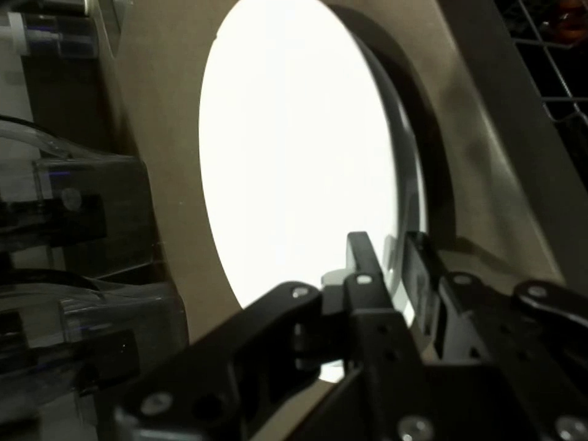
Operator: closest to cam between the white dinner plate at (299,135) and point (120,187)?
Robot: white dinner plate at (299,135)
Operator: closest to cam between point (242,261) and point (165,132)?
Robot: point (242,261)
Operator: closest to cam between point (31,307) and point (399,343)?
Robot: point (399,343)
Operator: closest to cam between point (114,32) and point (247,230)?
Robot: point (247,230)
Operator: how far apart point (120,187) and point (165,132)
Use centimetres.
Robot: 13.5
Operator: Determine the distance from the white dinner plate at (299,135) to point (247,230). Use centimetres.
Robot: 7.6
